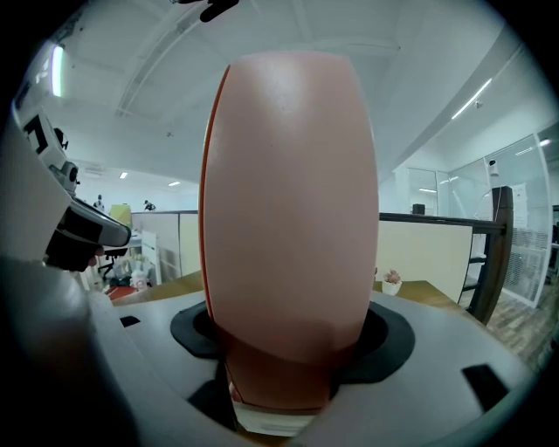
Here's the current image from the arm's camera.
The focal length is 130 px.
**For this image, determine the depth of pixel (397,285). Report lengths in cm.**
The camera is 32.3 centimeters from pixel (397,285).

**What's farther from the viewpoint: pixel (376,282) or pixel (391,151)?**
Pixel (391,151) is further.

**More than 27 centimeters between the camera and pixel (390,228)?**
Yes

**Guess how far pixel (182,251) is from the lens. Report lengths in cm.**
Somewhere near 81.8 centimeters.

**depth check: pixel (405,240) beyond pixel (383,289)?**
Yes

**What's the distance between pixel (182,251) and pixel (391,151)? Report lengths in cm.**
My estimate is 342.3 centimeters.

